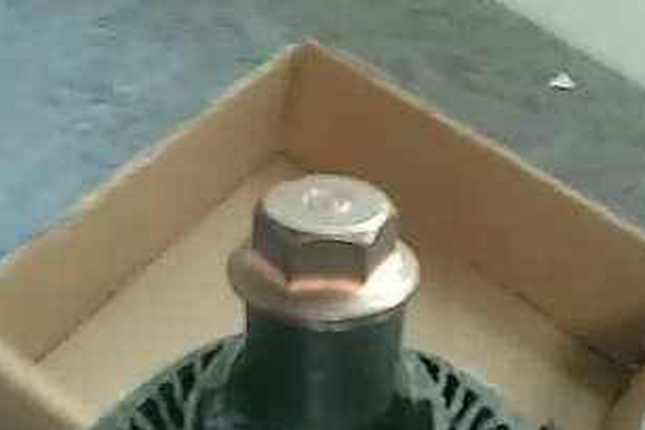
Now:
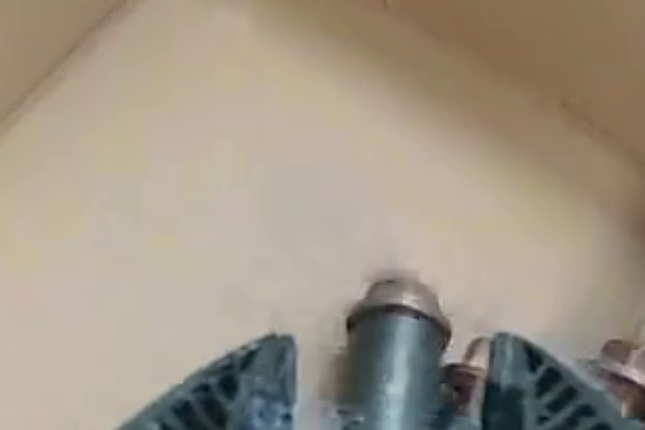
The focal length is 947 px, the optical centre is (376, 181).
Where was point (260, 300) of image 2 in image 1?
hidden
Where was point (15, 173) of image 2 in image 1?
[140, 309]
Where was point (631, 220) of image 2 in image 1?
[554, 361]
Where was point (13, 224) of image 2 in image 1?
[138, 340]
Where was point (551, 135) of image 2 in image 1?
[498, 304]
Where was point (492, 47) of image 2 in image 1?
[457, 243]
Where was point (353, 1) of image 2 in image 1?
hidden
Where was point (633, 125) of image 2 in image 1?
[552, 295]
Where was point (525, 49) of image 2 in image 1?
[479, 244]
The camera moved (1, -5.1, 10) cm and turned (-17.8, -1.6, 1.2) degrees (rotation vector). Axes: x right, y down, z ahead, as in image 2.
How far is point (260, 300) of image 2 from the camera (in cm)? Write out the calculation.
Match in image 1: hidden, so can't triangulate
Depth by eye: about 20.0 cm
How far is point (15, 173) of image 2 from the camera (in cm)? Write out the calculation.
Match in image 1: (140, 309)
Lens distortion: small
With the camera's turn undone = (140, 309) rotated by (17.8, 1.6, -1.2) degrees = (166, 17)
Shift in y = 17 - 173 = -156 px
Pixels from centre = 17 - 181 = -164 px
Depth = (focal length * move down - pixels from centre * move ahead) / shift = (947 * (-5.1) - (-164) * 10) / (-156) = (-4829.7 - (-1640)) / (-156) = -3189.7 / (-156) = 20.4 cm
